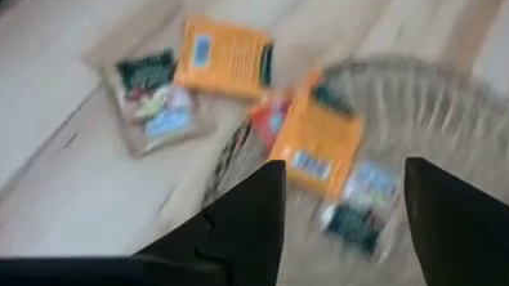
The left-right offset of the round woven straw-coloured wicker basket at 441,120 with respect to the end effector is 4.4 inches to the right.
The remaining forward travel before the fingers are even with the round woven straw-coloured wicker basket at 441,120 is 10.5 inches.
